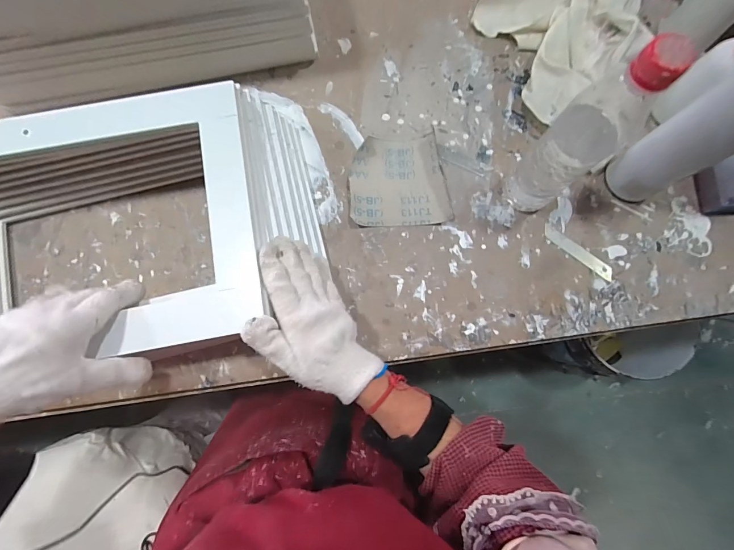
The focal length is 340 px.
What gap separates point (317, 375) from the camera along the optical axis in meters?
0.311

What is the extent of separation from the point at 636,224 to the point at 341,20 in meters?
0.491

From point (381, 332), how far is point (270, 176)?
222 mm

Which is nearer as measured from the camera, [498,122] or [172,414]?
[498,122]

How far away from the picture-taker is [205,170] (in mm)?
339

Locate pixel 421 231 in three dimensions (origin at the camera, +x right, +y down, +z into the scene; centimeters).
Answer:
(7.0, -5.6, 44.3)

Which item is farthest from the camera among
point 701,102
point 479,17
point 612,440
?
point 612,440

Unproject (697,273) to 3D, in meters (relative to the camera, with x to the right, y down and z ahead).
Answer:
(0.412, -0.002, 0.428)

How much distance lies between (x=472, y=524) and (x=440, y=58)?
54.6 centimetres

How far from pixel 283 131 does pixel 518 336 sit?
0.385 metres

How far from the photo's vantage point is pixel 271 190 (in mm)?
382

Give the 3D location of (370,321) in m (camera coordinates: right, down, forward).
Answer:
(0.005, 0.057, 0.423)

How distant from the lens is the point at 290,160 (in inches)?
16.88

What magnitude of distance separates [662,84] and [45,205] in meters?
0.652

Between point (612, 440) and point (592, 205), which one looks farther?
point (612, 440)

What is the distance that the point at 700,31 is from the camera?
18.20 inches

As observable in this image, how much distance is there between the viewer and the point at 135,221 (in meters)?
0.447

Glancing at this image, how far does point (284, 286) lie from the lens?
32.5 centimetres

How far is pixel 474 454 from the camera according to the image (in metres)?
0.301

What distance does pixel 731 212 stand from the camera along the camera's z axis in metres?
0.456

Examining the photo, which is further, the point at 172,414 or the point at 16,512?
the point at 172,414

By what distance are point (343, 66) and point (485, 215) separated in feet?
0.943

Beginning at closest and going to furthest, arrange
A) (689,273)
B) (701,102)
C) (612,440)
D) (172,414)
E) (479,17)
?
(701,102) → (689,273) → (479,17) → (172,414) → (612,440)
